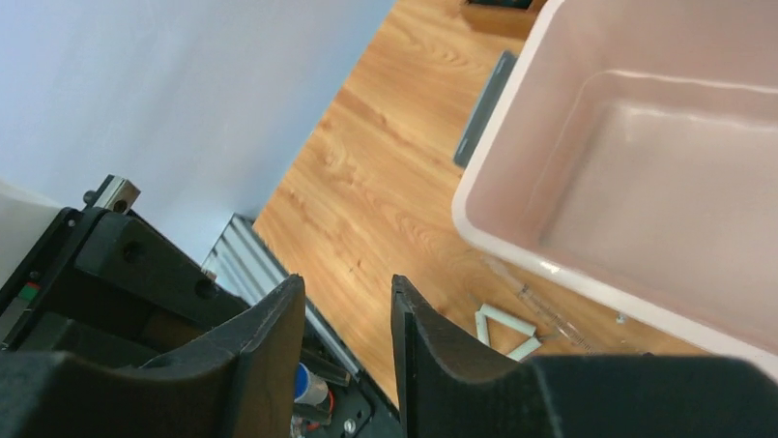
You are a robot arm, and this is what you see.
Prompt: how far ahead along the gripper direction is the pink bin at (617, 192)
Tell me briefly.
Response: Approximately 0.193 metres.

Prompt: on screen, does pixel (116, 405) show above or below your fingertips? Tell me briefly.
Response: In the picture, pixel (116, 405) is below the fingertips.

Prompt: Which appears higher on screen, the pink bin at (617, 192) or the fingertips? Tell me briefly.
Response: In the 2D image, the pink bin at (617, 192) appears higher than the fingertips.

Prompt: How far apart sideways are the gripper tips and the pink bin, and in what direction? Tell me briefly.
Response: 0.240 metres to the right.

